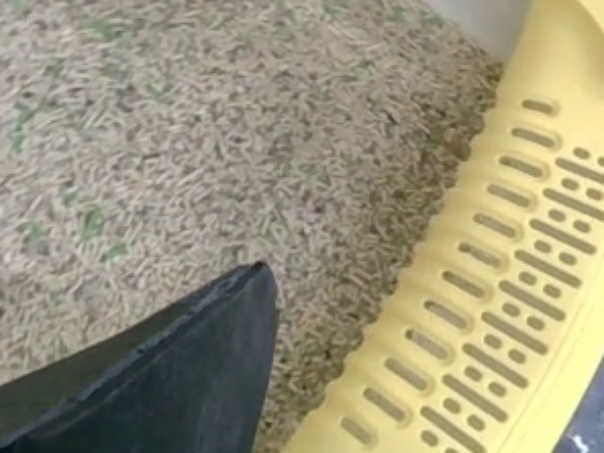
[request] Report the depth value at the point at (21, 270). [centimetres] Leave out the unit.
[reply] 38.3
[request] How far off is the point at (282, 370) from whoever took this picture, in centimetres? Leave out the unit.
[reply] 38.3
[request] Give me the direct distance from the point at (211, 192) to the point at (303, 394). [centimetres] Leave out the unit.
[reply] 9.3
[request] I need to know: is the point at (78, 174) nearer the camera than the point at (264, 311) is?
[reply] no
